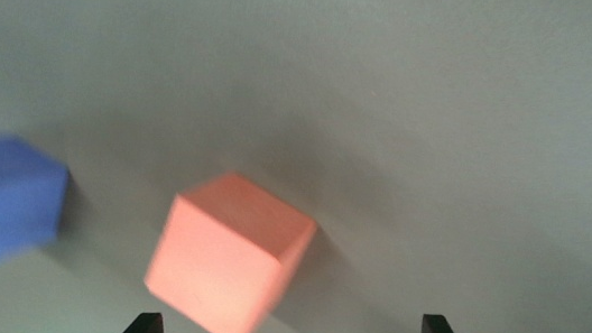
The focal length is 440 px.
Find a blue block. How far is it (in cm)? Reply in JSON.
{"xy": [10, 185], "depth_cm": 27.2}
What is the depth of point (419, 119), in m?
0.232
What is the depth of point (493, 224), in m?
0.233
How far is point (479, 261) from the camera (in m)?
0.239
